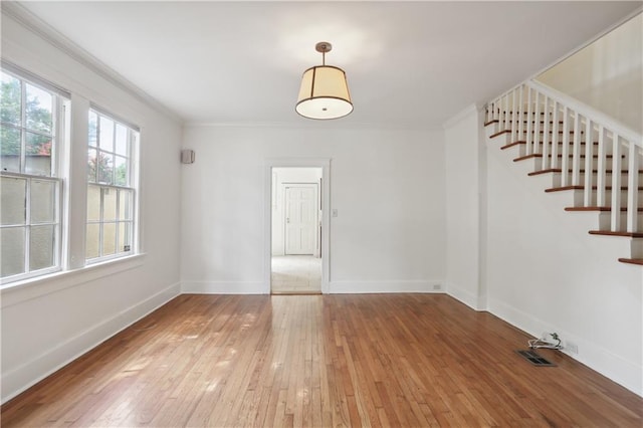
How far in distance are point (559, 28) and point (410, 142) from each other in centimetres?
255

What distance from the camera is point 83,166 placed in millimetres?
2629

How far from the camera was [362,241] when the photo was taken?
4.67m

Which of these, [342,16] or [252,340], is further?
[252,340]

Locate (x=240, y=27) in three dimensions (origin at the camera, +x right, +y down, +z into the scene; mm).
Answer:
(-590, -1359, 2189)

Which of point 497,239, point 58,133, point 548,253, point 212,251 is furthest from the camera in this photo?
point 212,251

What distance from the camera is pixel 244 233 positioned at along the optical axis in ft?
15.0

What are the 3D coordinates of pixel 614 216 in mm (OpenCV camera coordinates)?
(2204, 19, 2260)

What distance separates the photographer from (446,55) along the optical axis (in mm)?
2580

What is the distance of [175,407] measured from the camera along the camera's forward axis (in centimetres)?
189

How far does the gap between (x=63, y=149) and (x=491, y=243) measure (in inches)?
177

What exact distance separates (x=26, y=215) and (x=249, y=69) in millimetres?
2108

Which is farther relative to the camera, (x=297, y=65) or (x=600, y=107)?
(x=600, y=107)

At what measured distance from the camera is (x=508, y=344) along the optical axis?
2.83 metres

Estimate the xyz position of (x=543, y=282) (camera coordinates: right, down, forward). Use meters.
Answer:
(2.17, 0.68, 2.95)

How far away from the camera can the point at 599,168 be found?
7.91ft

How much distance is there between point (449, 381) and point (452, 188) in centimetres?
299

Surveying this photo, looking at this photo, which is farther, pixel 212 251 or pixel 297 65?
pixel 212 251

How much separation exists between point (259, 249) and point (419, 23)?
3.50m

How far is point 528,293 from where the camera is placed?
3.12 metres

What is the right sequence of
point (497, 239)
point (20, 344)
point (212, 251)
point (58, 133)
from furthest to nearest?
point (212, 251), point (497, 239), point (58, 133), point (20, 344)

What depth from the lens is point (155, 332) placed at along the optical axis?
10.1ft

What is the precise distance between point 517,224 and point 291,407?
2.94 meters
